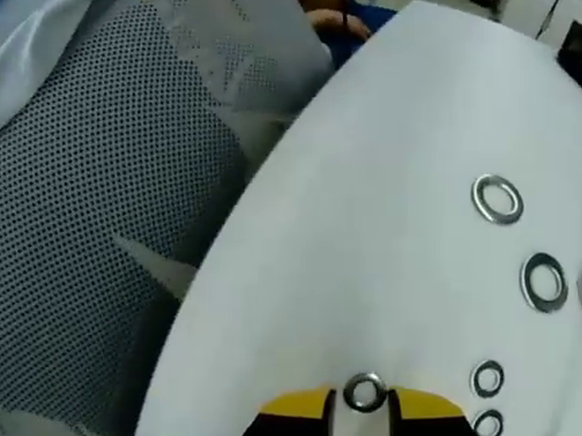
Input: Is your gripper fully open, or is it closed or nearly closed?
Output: Closed or nearly closed
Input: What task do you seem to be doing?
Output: I seem to be picking up or placing metal rings that look like washers on a white surface.
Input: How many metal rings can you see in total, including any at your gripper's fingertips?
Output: I can see five metal rings.
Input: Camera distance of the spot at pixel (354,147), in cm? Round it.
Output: Depth: 18 cm.
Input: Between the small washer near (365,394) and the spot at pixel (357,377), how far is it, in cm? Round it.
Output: Roughly 1 cm.
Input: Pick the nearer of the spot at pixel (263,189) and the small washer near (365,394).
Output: Looks like the small washer near (365,394).
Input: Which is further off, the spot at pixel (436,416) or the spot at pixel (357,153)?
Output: I think the spot at pixel (357,153).
